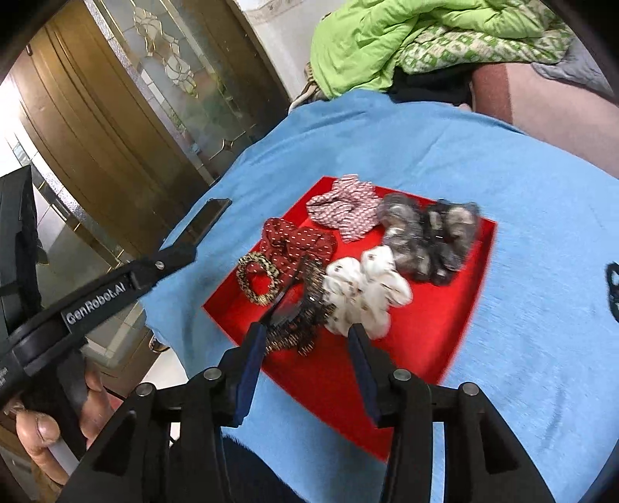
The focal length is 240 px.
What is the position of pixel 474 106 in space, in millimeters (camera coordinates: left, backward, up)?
(-433, -386, 412)

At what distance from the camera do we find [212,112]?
764 millimetres

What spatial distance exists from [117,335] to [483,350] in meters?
1.150

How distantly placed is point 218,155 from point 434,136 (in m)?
0.822

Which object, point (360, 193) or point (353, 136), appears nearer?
point (360, 193)

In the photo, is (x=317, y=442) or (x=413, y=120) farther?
(x=413, y=120)

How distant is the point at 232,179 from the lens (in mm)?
497

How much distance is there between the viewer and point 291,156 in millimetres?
459

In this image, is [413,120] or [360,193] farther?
[413,120]

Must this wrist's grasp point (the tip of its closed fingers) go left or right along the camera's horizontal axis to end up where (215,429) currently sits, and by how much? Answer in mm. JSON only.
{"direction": "left", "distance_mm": 27}

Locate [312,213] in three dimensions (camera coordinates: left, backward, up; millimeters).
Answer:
(-8, -283, 64)

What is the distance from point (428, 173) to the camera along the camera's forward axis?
300mm

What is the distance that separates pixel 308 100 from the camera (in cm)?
67.7

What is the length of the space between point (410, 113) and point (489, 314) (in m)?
0.471

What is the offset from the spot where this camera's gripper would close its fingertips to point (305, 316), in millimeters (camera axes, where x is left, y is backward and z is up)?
(1, -66, -5)

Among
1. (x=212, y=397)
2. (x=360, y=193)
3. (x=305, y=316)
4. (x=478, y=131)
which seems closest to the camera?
(x=212, y=397)

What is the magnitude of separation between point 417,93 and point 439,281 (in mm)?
554

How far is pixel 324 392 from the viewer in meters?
0.182

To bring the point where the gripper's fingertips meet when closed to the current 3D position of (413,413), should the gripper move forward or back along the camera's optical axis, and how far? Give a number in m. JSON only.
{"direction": "back", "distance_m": 0.073}

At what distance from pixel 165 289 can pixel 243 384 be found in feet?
1.211

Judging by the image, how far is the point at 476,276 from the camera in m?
0.183

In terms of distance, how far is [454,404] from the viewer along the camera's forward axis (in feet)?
0.199

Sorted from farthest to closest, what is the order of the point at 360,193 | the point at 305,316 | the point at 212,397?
the point at 360,193
the point at 305,316
the point at 212,397

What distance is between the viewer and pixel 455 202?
25.3 centimetres

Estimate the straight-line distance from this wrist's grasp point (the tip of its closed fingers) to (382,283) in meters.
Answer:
0.078

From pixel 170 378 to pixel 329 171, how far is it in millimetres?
986

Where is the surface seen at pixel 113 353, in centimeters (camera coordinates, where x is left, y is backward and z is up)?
(84.3, -73.4, -37.9)
